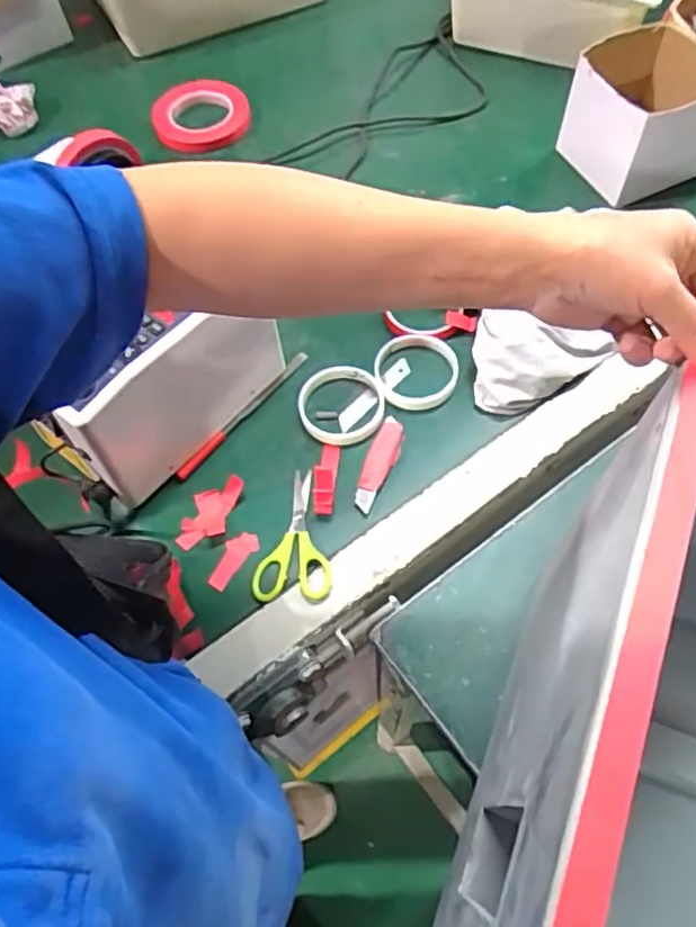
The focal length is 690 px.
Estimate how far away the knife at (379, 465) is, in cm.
65.5
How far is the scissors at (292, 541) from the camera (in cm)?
61.4
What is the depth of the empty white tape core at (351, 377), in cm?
68.4
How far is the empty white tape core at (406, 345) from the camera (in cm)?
70.2
